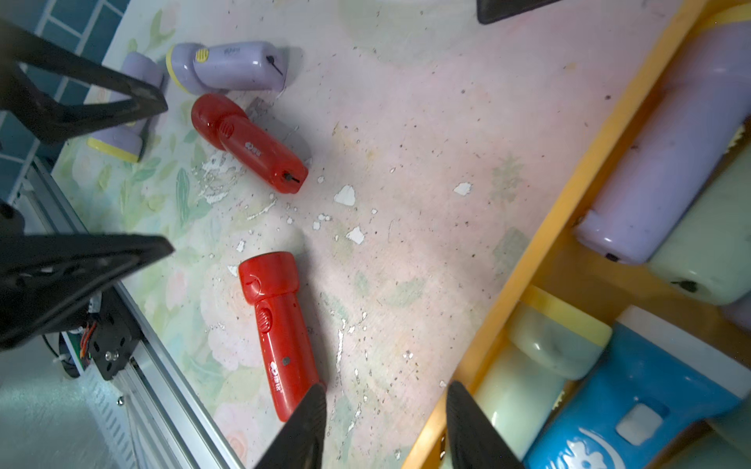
Width-wise, the red flashlight @ (223, 124) comes in at 3.2 cm.
The span of the red flashlight @ (223, 124) along its longest direction is 12.3 cm.
As far as I can tell, the yellow tray is 16.5 cm from the camera.
